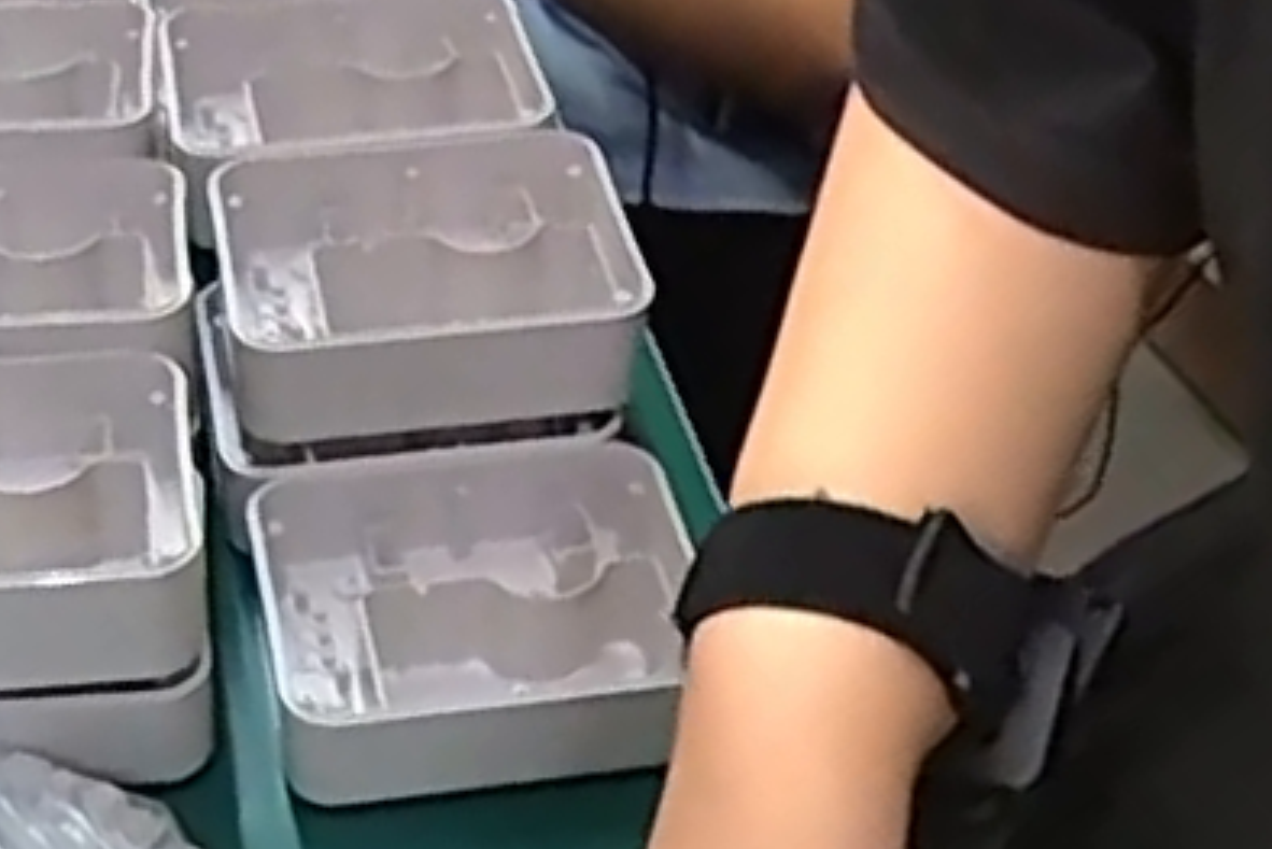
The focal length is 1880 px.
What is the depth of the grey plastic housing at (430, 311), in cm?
59.3
